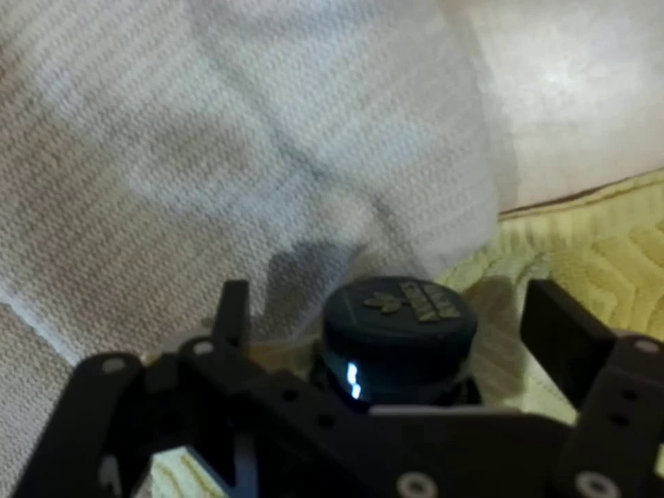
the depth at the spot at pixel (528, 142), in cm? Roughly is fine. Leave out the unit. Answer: 18
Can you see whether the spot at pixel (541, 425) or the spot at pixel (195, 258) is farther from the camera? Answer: spot at pixel (195, 258)
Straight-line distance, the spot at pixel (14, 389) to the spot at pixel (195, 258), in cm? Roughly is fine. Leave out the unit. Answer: 8
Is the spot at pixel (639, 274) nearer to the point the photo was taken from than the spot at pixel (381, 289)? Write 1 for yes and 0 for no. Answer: 0
